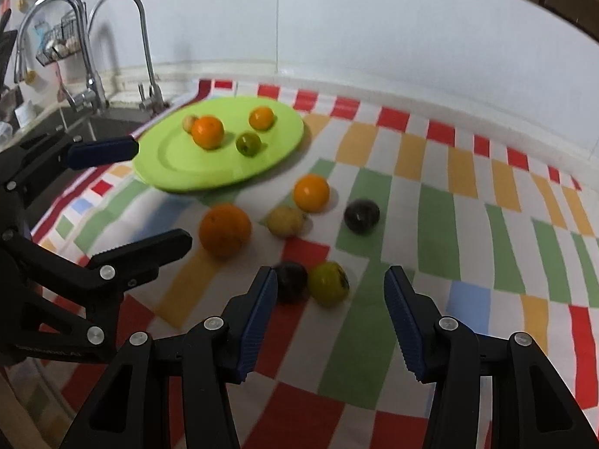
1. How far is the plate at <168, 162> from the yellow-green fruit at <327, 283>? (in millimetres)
The distance is about 238 millimetres.
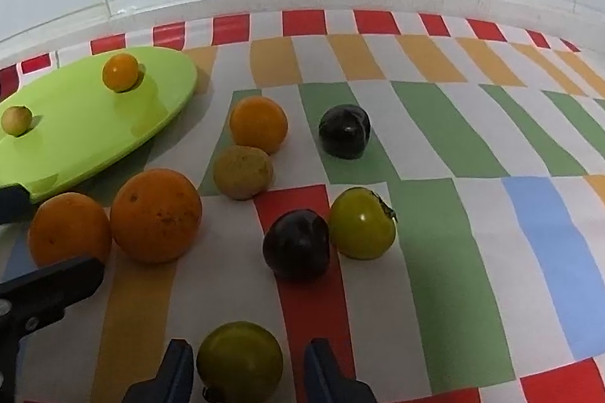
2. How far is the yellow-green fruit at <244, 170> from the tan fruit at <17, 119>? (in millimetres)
The distance is about 214 millimetres.
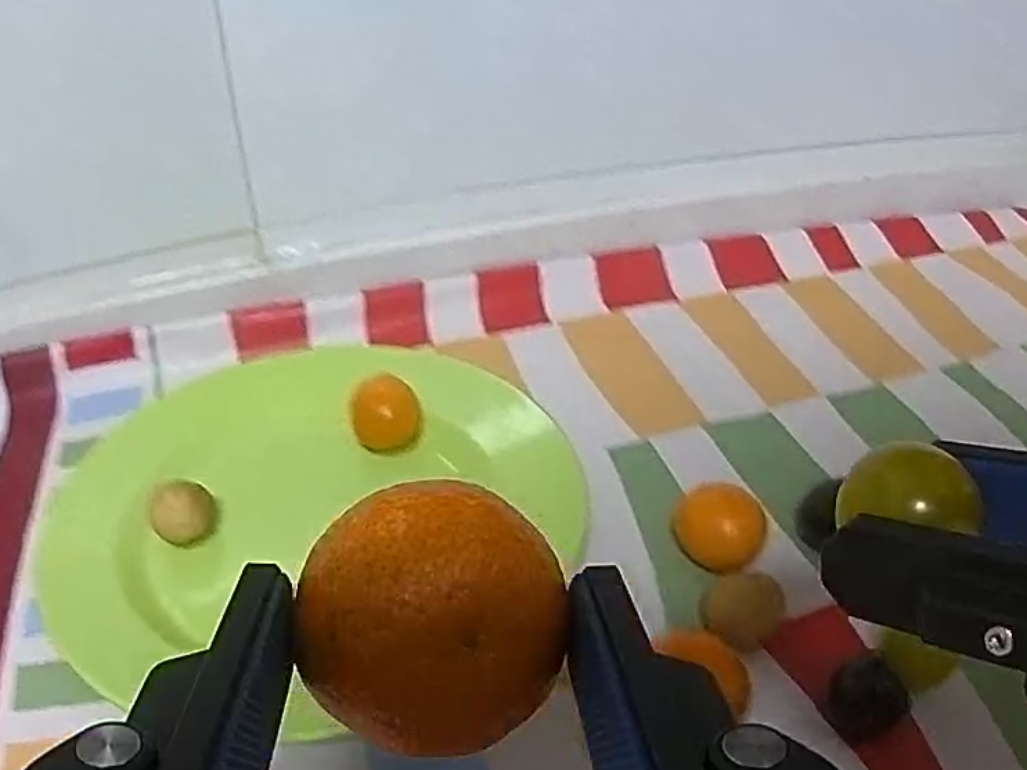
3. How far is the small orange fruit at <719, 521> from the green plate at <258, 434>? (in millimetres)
The distance is about 207 millimetres.
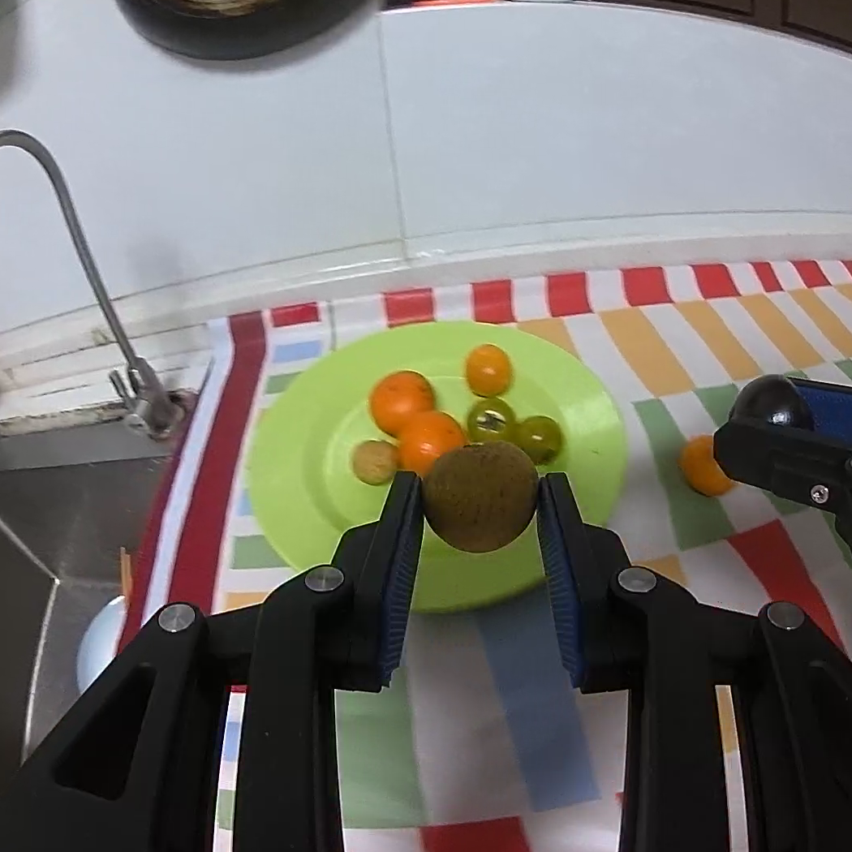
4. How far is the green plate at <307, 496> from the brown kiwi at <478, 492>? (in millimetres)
The distance is about 178 millimetres.
